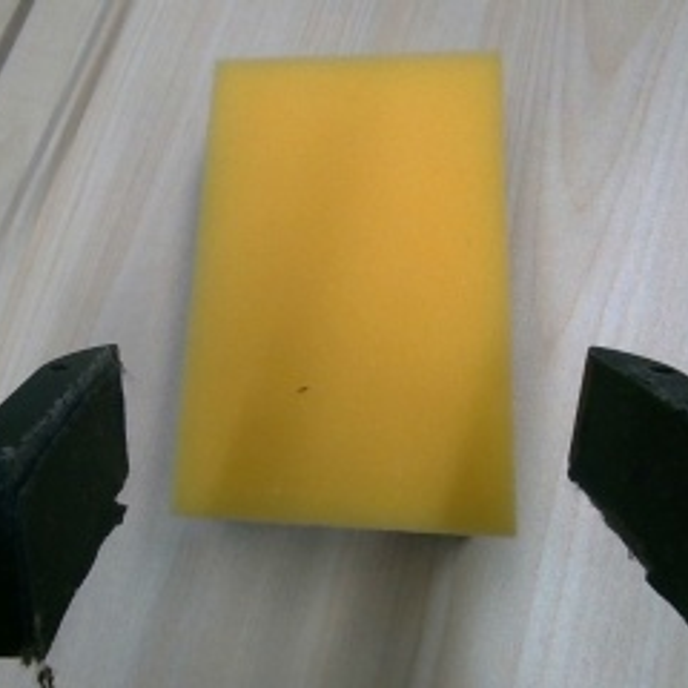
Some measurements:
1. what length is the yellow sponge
107mm or so.
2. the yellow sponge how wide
That'd be about 67mm.
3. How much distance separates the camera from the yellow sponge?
The yellow sponge sits about 127mm away.
